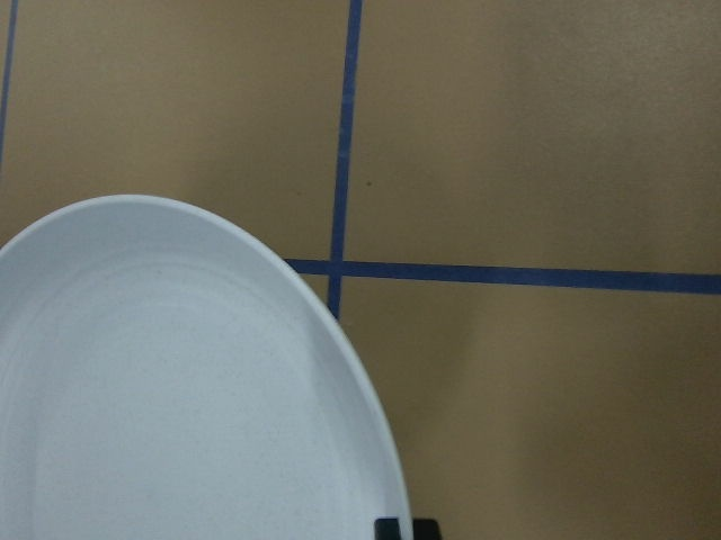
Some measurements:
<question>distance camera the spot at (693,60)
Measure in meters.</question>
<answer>0.275 meters</answer>
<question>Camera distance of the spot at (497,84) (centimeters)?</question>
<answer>31.9 centimeters</answer>
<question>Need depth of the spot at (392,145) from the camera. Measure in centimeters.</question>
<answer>34.6 centimeters</answer>
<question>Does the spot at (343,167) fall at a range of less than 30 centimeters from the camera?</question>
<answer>no</answer>
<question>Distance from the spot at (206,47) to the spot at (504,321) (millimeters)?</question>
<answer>319 millimeters</answer>
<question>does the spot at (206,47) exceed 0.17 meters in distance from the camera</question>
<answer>yes</answer>
